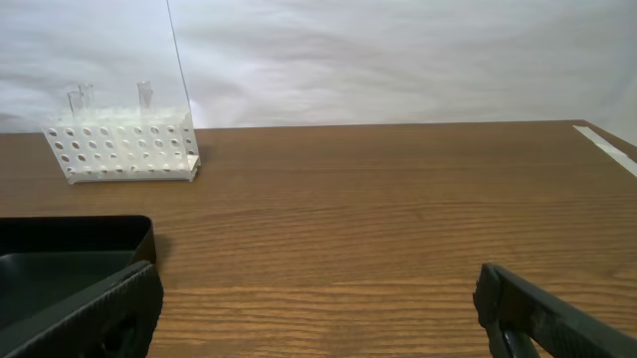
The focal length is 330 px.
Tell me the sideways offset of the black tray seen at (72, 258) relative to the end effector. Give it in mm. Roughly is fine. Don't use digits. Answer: Two hundred sixty-two millimetres left.
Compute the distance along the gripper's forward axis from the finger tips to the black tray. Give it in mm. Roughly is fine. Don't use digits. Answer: One hundred eighty-four millimetres.
